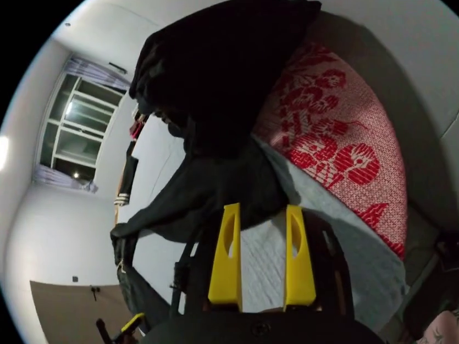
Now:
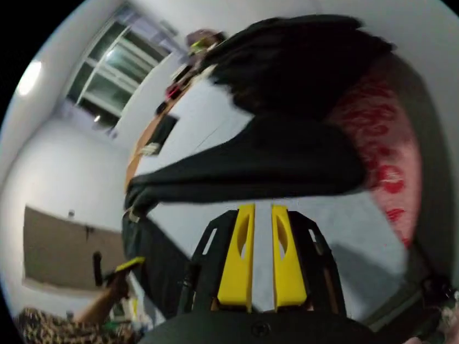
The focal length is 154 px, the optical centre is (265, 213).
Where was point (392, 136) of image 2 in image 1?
[346, 105]
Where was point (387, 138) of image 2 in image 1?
[340, 109]
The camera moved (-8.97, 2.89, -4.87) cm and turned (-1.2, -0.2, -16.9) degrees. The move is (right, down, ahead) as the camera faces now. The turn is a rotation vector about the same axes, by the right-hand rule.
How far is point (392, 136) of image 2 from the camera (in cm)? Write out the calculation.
In image 1: (346, 105)
Lens distortion: too large to triangulate
Estimated depth ≈ 23.1 cm
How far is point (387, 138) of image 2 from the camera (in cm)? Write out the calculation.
In image 1: (340, 109)
Lens distortion: too large to triangulate
Estimated depth ≈ 23.7 cm
